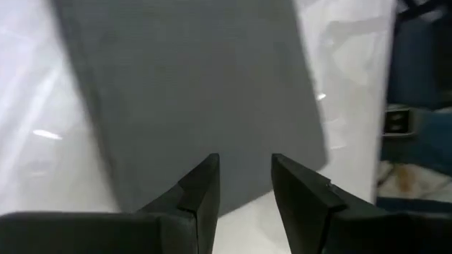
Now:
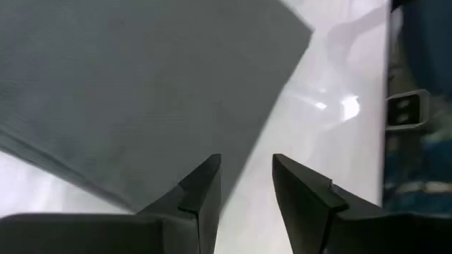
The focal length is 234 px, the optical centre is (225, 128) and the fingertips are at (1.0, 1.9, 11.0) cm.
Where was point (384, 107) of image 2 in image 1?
[381, 117]
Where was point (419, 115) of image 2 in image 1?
[408, 126]
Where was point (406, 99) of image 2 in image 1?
[398, 113]
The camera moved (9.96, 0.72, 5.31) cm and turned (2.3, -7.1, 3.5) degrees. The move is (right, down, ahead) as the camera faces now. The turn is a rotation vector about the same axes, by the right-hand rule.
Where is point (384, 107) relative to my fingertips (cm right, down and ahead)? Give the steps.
Same point in image 1: (381, 117)
Lens distortion: small
Corrected for the turn = (381, 117) rotated by (-2.3, 7.1, -3.5) degrees = (426, 114)
Disparity in x = 426 - 384 = 42 px
Pixels from centre = 426 - 225 = 201 px
Depth = (focal length × move right - pixels from centre × move ahead) / disparity = (234 × 9.96 - 201 × 5.31) / 42 = (2330.64 - 1067.31) / 42 = 1263.33 / 42 = 30.1 cm
Right of the camera ≈ 20.7 cm
Down from the camera ≈ -2.7 cm
From the fingertips = (right, down, depth) - fingertips = (20.7, -2.7, 30.1) - (1.0, 1.9, 11.0) = (19.7, -4.6, 19.1) cm
Between the fingers? no
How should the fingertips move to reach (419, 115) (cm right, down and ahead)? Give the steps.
Same point in image 1: (408, 126)
Lens distortion: small
Corrected for the turn = (408, 126) rotated by (-2.3, 7.1, -3.5) degrees = (460, 122)
Disparity in x = 460 - 419 = 41 px
Pixels from centre = 460 - 225 = 235 px
Depth = (focal length × move right - pixels from centre × move ahead) / disparity = (234 × 9.96 - 235 × 5.31) / 41 = (2330.64 - 1247.85) / 41 = 1082.79 / 41 = 26.4 cm
Right of the camera ≈ 22.3 cm
Down from the camera ≈ -1.5 cm
From the fingertips = (right, down, depth) - fingertips = (22.3, -1.5, 26.4) - (1.0, 1.9, 11.0) = (21.3, -3.4, 15.4) cm
Between the fingers? no
